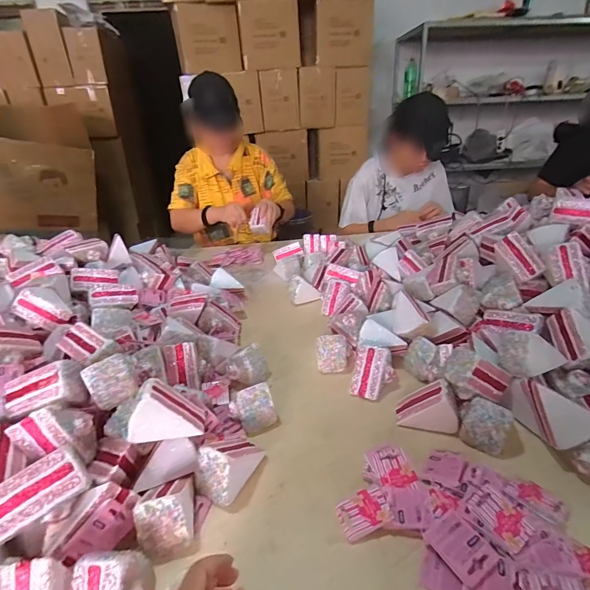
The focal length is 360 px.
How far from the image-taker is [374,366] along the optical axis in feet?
2.031

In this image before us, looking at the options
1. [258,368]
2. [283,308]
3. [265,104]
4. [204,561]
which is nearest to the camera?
[204,561]

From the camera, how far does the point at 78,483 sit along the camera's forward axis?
1.246 feet

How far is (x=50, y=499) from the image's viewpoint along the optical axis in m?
0.366

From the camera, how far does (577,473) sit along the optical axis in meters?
0.472

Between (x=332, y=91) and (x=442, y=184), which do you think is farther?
(x=332, y=91)

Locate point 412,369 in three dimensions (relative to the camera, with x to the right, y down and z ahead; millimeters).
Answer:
(217, 137, 665)

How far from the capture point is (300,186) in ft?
8.344

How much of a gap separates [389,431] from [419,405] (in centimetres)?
6.1

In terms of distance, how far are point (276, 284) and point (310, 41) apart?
1.812 meters

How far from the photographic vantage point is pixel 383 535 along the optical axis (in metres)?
0.406

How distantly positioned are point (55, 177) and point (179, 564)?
7.744 feet

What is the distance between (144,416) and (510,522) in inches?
16.91

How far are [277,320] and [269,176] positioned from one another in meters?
0.827

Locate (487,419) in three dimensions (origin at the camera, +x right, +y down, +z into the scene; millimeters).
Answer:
(269, 174, 505)

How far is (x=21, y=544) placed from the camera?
393 mm

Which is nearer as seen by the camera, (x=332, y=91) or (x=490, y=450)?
(x=490, y=450)

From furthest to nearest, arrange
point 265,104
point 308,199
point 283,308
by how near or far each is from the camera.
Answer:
1. point 308,199
2. point 265,104
3. point 283,308

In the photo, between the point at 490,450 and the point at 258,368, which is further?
the point at 258,368

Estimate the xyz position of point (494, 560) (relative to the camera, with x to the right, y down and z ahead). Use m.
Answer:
(0.205, 0.273, 0.372)

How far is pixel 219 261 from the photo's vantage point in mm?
1158

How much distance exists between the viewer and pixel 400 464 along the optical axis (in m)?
0.471

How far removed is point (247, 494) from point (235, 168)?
4.086 ft
